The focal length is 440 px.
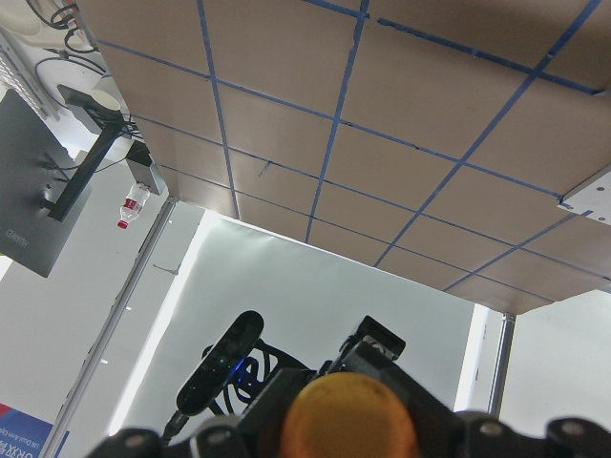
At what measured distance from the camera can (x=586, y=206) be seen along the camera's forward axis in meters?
0.790

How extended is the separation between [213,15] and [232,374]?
1.835 feet

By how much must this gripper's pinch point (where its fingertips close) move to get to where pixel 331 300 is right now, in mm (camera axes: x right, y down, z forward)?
(115, 316, 2173)

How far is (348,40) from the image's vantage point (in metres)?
0.637

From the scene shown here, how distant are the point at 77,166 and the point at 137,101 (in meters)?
0.361

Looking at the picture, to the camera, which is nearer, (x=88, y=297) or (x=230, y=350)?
(x=230, y=350)

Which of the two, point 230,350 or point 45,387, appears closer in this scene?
point 230,350

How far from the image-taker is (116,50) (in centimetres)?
84.6

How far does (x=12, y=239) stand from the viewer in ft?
3.626

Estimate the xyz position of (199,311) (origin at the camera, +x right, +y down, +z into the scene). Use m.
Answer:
(-0.578, 0.440, 2.368)

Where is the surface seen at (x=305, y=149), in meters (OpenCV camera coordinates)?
(-0.003, -0.170, 0.945)

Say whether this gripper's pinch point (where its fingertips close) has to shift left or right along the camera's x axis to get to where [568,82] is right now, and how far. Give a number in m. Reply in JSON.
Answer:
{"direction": "right", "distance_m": 0.330}

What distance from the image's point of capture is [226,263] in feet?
7.936

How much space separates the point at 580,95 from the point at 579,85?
0.020m

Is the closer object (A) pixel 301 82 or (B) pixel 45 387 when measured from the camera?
(A) pixel 301 82

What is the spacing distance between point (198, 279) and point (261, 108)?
1700mm

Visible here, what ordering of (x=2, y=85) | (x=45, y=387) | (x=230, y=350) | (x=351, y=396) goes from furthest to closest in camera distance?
(x=45, y=387) > (x=2, y=85) > (x=230, y=350) > (x=351, y=396)

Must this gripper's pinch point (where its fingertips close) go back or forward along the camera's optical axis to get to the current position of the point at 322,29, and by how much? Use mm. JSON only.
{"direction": "forward", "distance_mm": 474}

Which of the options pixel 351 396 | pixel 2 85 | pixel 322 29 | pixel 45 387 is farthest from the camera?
pixel 45 387

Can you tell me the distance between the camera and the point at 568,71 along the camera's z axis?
56.2 centimetres

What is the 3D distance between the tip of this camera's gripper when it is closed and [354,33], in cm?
57.2

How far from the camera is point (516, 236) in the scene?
98.5cm

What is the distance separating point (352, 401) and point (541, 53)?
58.1 cm

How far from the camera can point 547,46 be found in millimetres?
542

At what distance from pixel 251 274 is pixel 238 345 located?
207.0 cm

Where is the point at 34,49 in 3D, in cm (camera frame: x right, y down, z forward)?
(-65.7, -43.4, 106.4)

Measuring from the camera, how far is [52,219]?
1.244 metres
